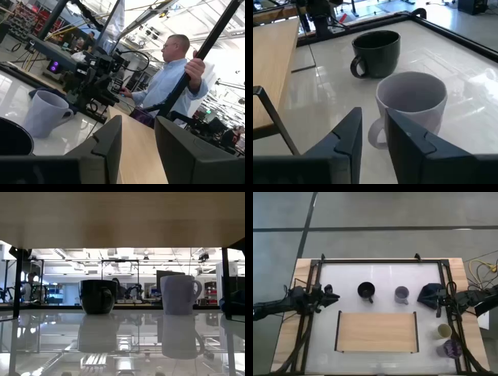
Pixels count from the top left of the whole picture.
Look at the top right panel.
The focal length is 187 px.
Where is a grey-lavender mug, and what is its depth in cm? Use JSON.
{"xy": [412, 104], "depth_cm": 29.4}
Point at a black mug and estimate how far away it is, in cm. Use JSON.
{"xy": [377, 53], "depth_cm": 39.1}
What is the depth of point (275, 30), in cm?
40.6
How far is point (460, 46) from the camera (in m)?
0.517
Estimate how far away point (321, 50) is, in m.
0.644
